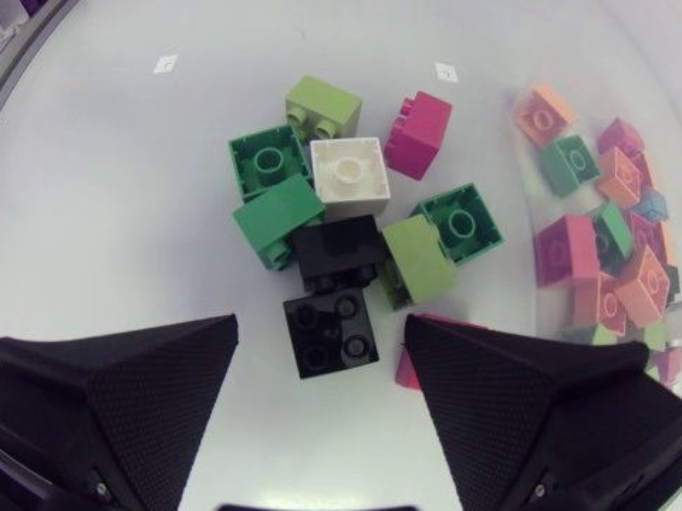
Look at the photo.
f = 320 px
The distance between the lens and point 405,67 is 0.187 m.
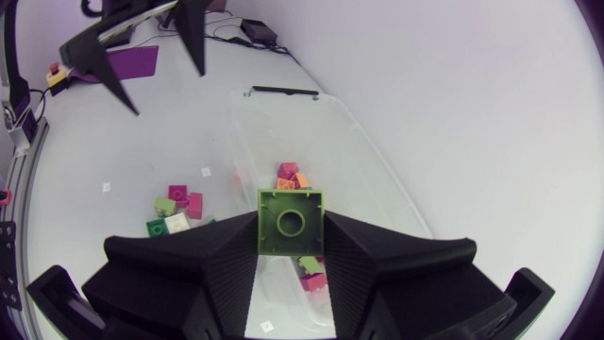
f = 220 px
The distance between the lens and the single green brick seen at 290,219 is 0.101 m.
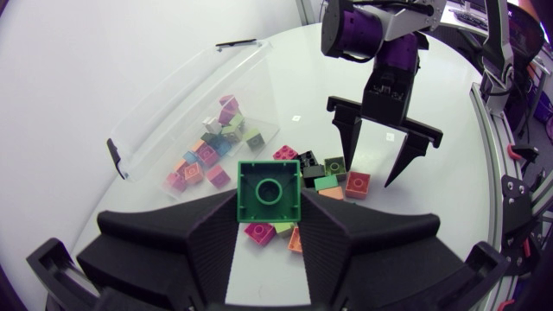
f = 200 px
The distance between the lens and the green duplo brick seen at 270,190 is 0.097 m.
